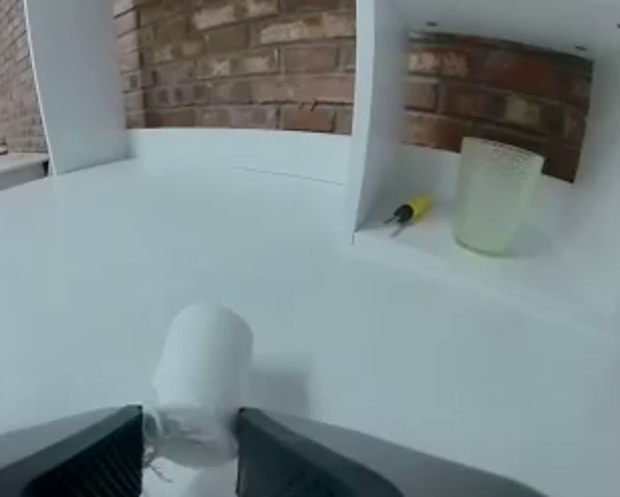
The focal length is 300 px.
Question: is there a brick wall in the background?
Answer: yes, there is

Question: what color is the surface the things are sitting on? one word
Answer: white

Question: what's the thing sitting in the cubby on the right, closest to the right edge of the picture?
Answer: a frosted, pale greenish cup

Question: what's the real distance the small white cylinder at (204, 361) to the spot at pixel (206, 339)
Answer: ~0.4 inches

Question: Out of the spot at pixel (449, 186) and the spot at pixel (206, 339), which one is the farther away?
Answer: the spot at pixel (449, 186)

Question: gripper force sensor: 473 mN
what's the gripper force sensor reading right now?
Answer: the gripper force sensor reads 473 mN.

